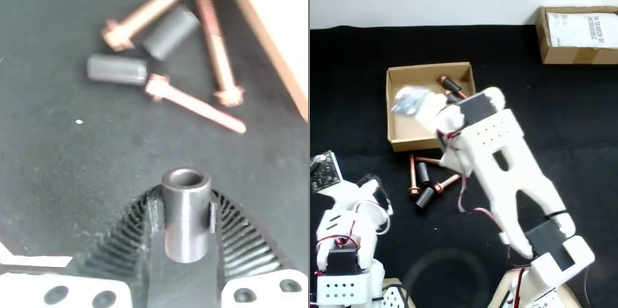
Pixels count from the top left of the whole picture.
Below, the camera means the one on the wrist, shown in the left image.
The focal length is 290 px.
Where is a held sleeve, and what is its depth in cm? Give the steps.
Position in the image: (185, 221)
Opposite edges: (186, 167), (191, 261)
Apparent size = √((191 − 186)² + (261 − 167)²) = 94 px
True size ≈ 4.0 cm
Depth = focal length × true size ÷ apparent size = 290 × 4.0 ÷ 94 = 12.3 cm
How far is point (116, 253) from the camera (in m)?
0.090
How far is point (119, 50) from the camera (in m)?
0.206
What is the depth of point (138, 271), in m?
0.087
